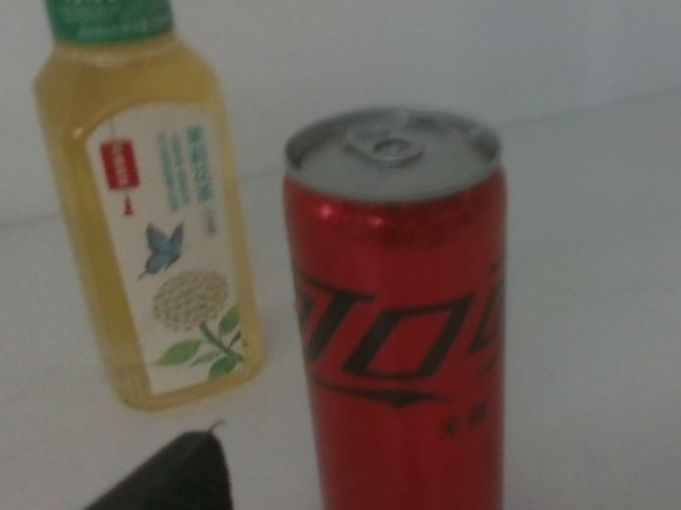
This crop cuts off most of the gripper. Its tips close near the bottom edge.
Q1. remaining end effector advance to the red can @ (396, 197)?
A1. 9.6 cm.

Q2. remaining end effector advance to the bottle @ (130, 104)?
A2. 20.3 cm.

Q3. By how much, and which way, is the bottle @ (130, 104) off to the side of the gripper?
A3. Left: 12.0 cm.

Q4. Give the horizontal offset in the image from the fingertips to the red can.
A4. Left: 2.2 cm.

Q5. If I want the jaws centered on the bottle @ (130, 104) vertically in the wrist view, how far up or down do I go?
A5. Up: 1.2 cm.

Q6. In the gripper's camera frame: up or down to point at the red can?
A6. Up.

